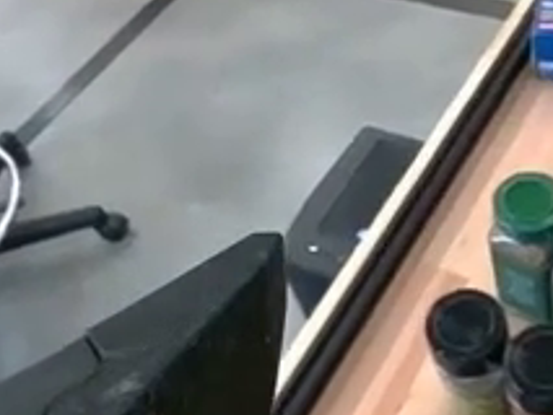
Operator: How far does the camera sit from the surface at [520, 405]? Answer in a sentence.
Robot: The surface at [520, 405] appears at a camera distance of 42.5 cm.
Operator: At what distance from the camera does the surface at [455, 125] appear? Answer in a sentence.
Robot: The depth of the surface at [455, 125] is 72.1 cm.
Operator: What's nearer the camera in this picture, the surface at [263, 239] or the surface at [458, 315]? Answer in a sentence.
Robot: In this photo, of the surface at [263, 239] and the surface at [458, 315], the one closer to the camera is the surface at [263, 239].
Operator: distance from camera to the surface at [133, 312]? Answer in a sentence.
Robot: Along the camera's viewing axis, the surface at [133, 312] is 8.5 cm out.
